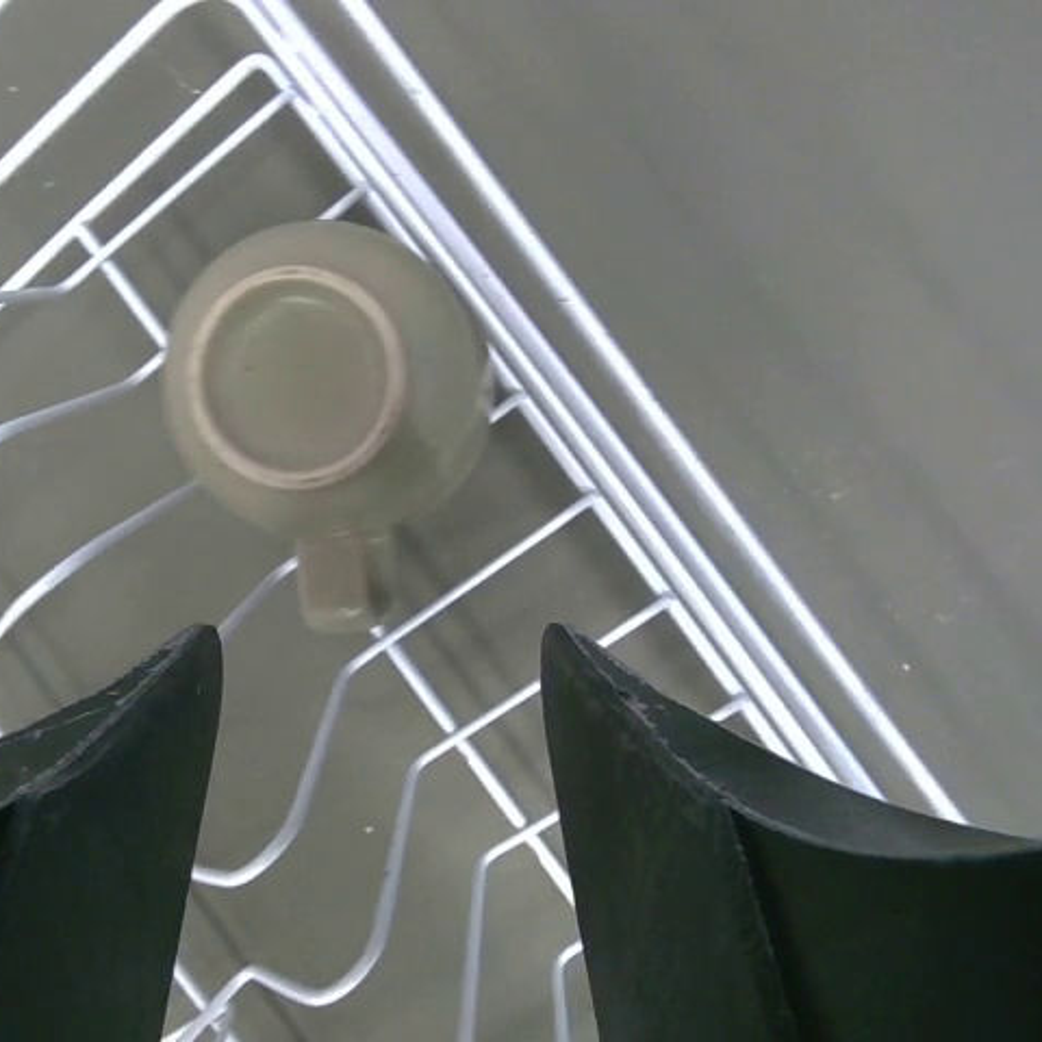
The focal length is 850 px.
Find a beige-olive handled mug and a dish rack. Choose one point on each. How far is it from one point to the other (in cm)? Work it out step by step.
Beige-olive handled mug: pixel (326, 370), depth ~ 15.1 cm
Dish rack: pixel (341, 728), depth ~ 24.2 cm
Offset in the image plane ~ 8.5 cm
Depth offset = 24.2 - 15.1 = 9.1 cm
Distance = sqrt(offset in the image plane**2 + depth offset**2) = sqrt(8.5**2 + 9.1**2) = 12.5 cm
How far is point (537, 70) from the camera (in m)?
0.211
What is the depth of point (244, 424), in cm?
15.5
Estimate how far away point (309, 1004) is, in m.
0.253
